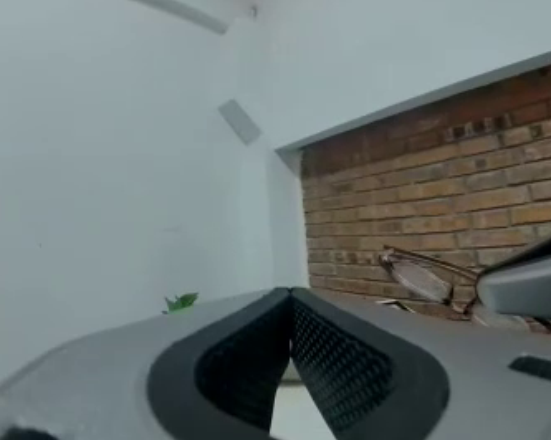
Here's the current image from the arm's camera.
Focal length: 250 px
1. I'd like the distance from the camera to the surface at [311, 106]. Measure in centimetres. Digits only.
95.3
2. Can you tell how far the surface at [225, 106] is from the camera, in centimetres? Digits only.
107.9
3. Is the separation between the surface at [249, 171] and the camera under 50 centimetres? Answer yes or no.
No
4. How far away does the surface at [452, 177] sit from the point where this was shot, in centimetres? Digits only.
71.0
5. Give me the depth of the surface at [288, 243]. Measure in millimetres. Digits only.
1176
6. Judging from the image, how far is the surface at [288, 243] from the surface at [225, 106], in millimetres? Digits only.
713
